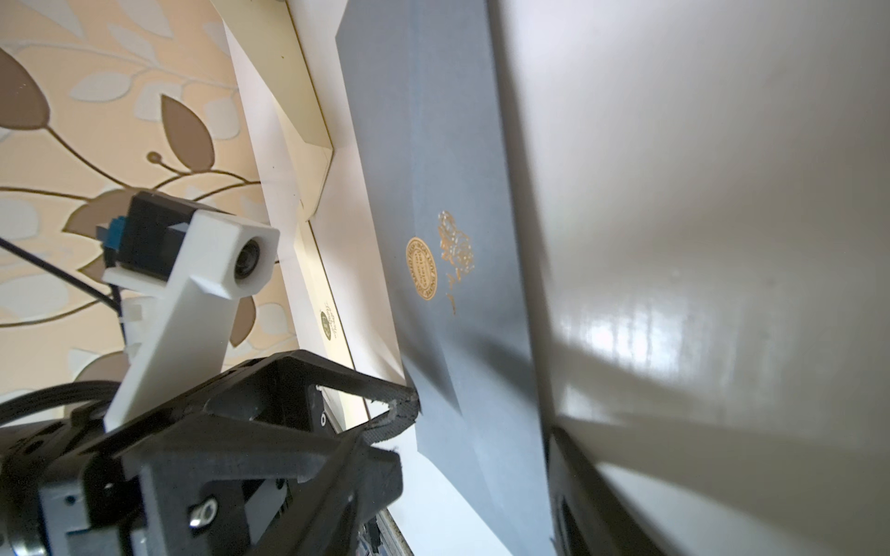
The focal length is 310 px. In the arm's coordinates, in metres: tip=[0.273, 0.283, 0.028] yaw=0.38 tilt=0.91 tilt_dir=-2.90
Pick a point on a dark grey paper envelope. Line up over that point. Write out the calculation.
Dark grey paper envelope: pixel (415, 47)
Spot straight below the gripper: (511, 409)
Gap right in the picture ≈ -0.047 m
Gap up in the picture ≈ 0.110 m
Picture right, in the arm's axes = (cos(yaw), sin(yaw)) = (cos(0.38), sin(0.38)) = (0.929, 0.371)
Picture up, in the arm's axes = (-sin(yaw), cos(yaw)) = (-0.371, 0.929)
Move = gap right * picture right + gap up * picture up = -0.047 * (0.929, 0.371) + 0.110 * (-0.371, 0.929) = (-0.084, 0.085) m
Target = tip + move = (0.273, 0.283) + (-0.084, 0.085) = (0.189, 0.368) m
Distance to move = sqrt((-0.084)^2 + 0.085^2) = 0.120 m
Lined up before the move (within 0.02 m)? 0.120 >= 0.02, so no
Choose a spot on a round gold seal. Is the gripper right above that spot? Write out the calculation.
Round gold seal: pixel (422, 263)
Spot straight below the gripper: (511, 409)
Gap right in the picture ≈ -0.056 m
Gap up in the picture ≈ 0.036 m
Picture right, in the arm's axes = (cos(yaw), sin(yaw)) = (cos(0.38), sin(0.38)) = (0.929, 0.371)
Picture up, in the arm's axes = (-sin(yaw), cos(yaw)) = (-0.371, 0.929)
Move = gap right * picture right + gap up * picture up = -0.056 * (0.929, 0.371) + 0.036 * (-0.371, 0.929) = (-0.065, 0.013) m
Target = tip + move = (0.273, 0.283) + (-0.065, 0.013) = (0.208, 0.296) m
Distance to move = sqrt((-0.065)^2 + 0.013^2) = 0.066 m
Lined up (within 0.02 m)? 0.066 >= 0.02, so no
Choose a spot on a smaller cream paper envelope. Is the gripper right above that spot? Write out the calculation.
Smaller cream paper envelope: pixel (257, 20)
Spot straight below the gripper: (511, 409)
Gap right in the picture ≈ -0.197 m
Gap up in the picture ≈ 0.150 m
Picture right, in the arm's axes = (cos(yaw), sin(yaw)) = (cos(0.38), sin(0.38)) = (0.929, 0.371)
Picture up, in the arm's axes = (-sin(yaw), cos(yaw)) = (-0.371, 0.929)
Move = gap right * picture right + gap up * picture up = -0.197 * (0.929, 0.371) + 0.150 * (-0.371, 0.929) = (-0.239, 0.066) m
Target = tip + move = (0.273, 0.283) + (-0.239, 0.066) = (0.034, 0.349) m
Distance to move = sqrt((-0.239)^2 + 0.066^2) = 0.248 m
Lined up (within 0.02 m)? 0.248 >= 0.02, so no
